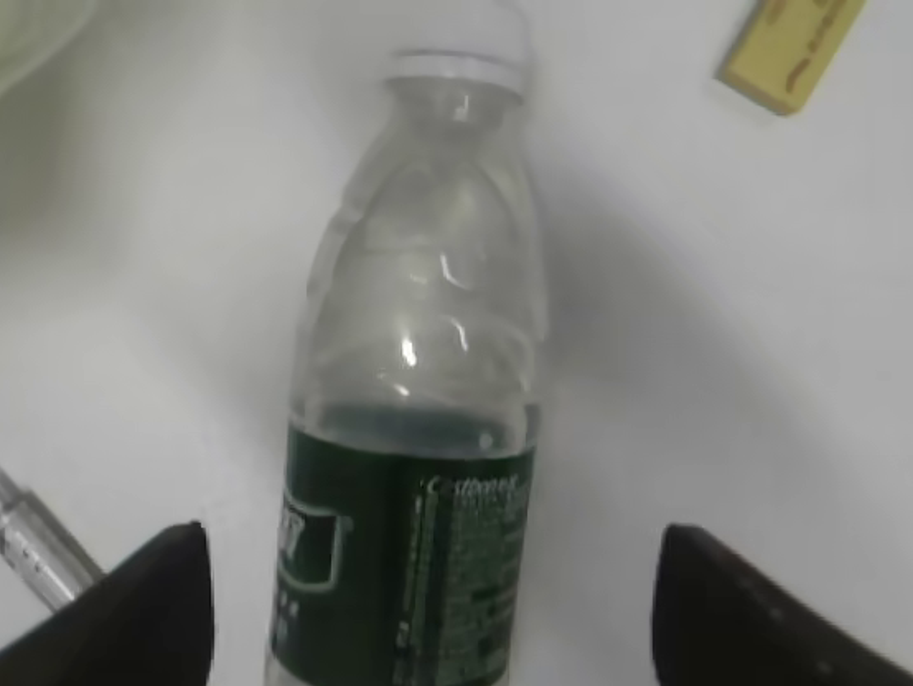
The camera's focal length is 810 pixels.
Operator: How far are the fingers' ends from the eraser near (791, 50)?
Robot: 160 mm
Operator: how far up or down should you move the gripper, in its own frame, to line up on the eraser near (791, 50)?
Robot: up: 73 mm
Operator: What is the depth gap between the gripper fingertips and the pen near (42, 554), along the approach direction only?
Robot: 85 mm
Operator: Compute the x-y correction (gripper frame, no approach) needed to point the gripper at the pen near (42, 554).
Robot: left: 102 mm; down: 53 mm
